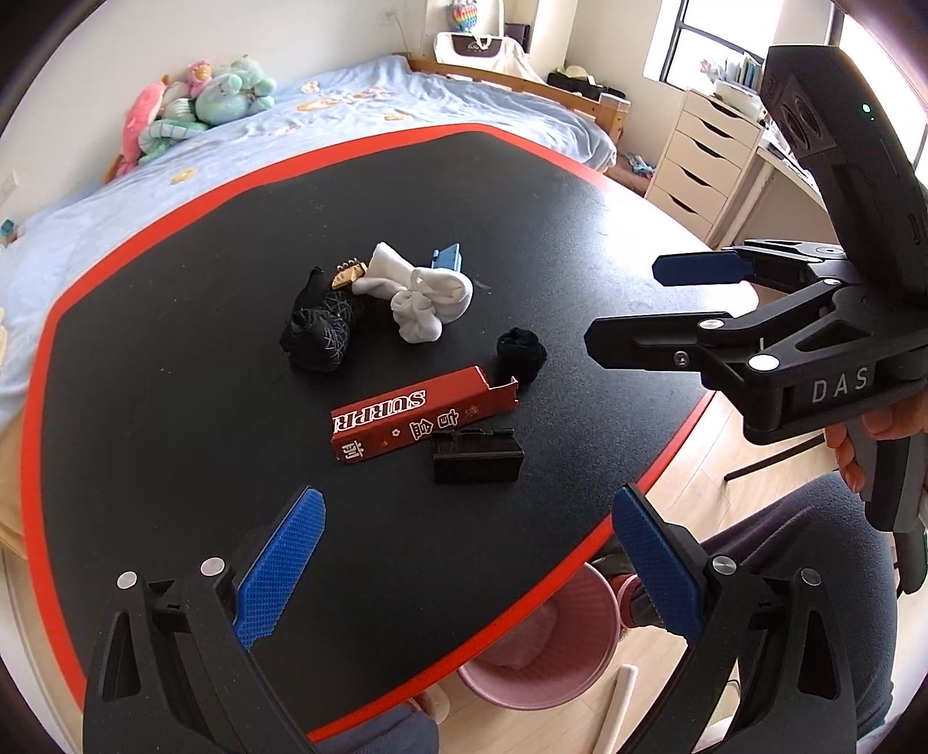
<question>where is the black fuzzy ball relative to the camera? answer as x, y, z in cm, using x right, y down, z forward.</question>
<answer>(2.8, -2.0, 18.5)</answer>
